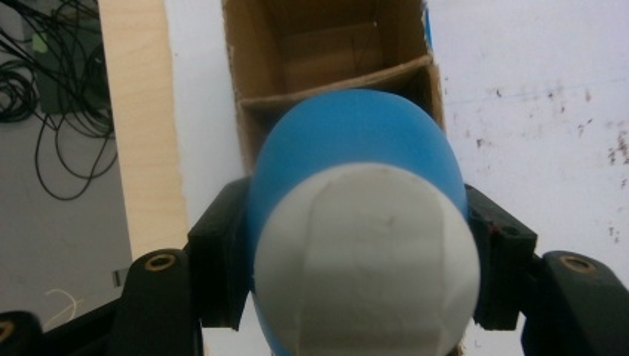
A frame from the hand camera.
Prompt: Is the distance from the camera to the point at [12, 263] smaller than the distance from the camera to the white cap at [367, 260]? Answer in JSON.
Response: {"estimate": false}

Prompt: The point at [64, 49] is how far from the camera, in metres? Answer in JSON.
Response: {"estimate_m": 1.036}

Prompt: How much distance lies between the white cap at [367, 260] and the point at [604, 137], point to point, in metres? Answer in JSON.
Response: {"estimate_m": 0.352}

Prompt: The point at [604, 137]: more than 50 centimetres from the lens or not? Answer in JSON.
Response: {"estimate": false}

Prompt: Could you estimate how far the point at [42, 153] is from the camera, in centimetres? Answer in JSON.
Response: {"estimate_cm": 113.7}

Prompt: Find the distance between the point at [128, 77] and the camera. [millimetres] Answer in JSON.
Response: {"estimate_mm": 371}

